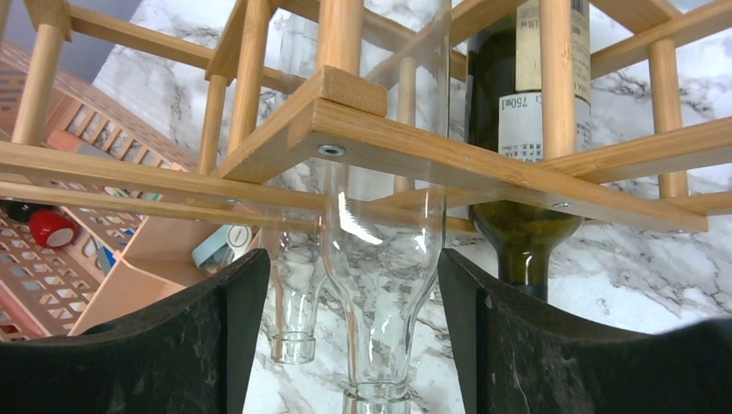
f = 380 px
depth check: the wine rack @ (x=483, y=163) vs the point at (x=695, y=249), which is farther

point at (x=695, y=249)

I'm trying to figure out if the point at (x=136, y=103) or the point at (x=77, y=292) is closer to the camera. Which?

point at (x=77, y=292)

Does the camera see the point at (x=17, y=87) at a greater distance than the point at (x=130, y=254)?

Yes.

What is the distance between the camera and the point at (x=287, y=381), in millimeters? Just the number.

322

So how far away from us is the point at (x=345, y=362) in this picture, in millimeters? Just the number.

314

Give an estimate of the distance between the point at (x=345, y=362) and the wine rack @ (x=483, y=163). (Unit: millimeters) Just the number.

252

